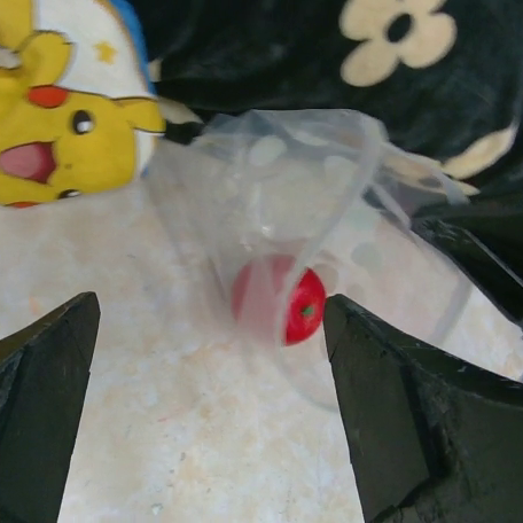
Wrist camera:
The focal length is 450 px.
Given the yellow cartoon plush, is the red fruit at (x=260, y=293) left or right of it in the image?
right
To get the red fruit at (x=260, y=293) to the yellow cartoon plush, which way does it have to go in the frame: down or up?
up
